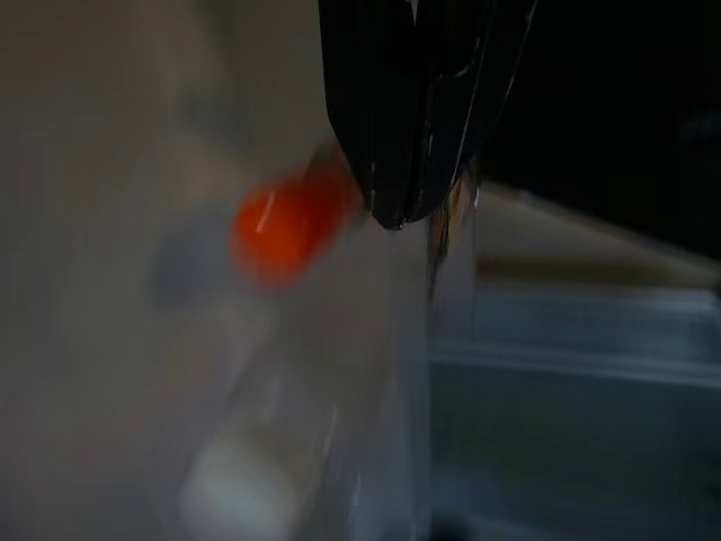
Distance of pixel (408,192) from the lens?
0.083 m
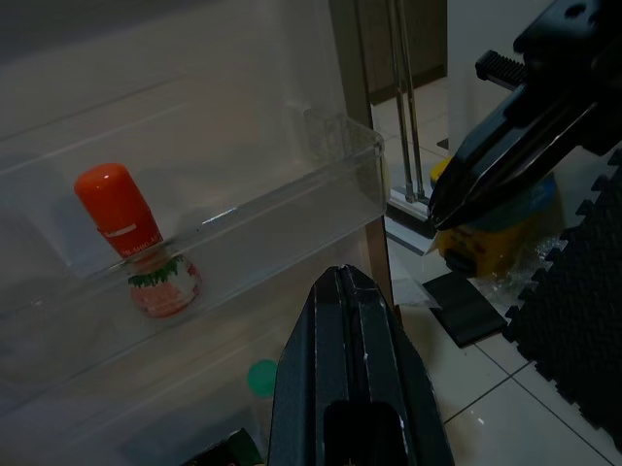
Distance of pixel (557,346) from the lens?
0.797 m
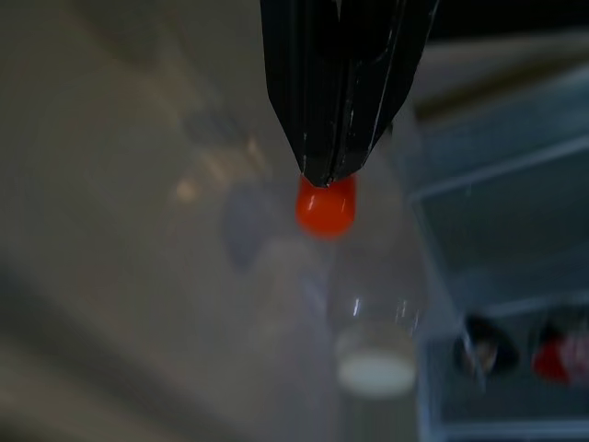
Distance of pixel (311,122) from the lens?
0.075 m
